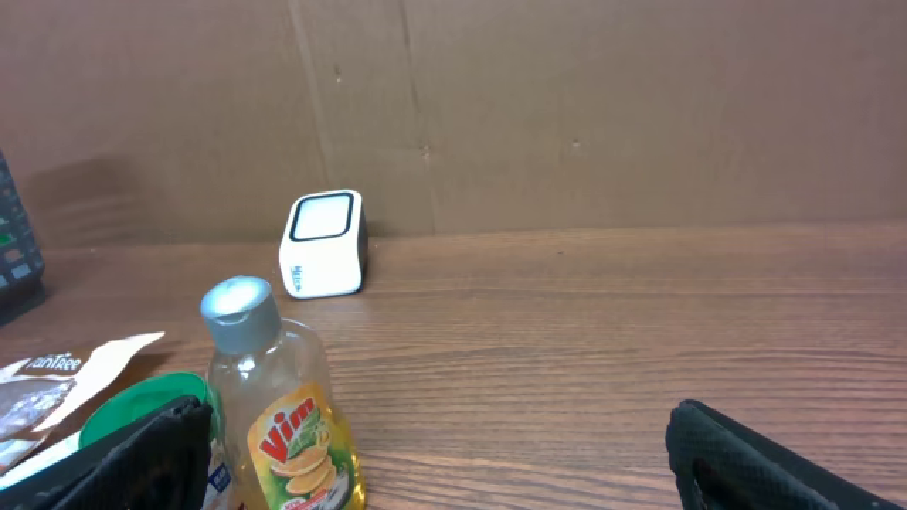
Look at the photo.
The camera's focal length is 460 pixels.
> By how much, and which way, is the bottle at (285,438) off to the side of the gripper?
8.2 centimeters to the left
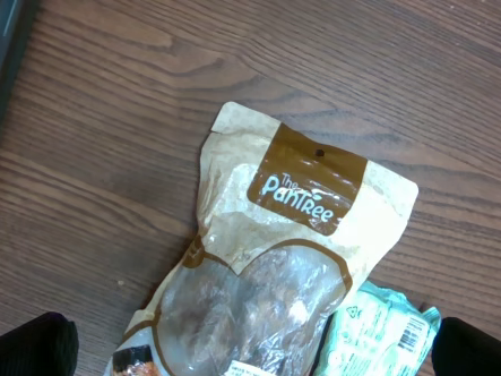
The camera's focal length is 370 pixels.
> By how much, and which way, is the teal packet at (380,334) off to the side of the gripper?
9.6 centimeters to the right
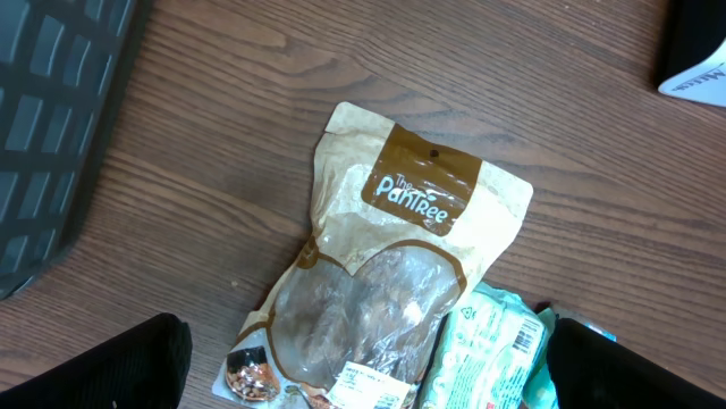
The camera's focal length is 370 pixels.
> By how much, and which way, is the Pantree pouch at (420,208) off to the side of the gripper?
3.9 centimeters to the right
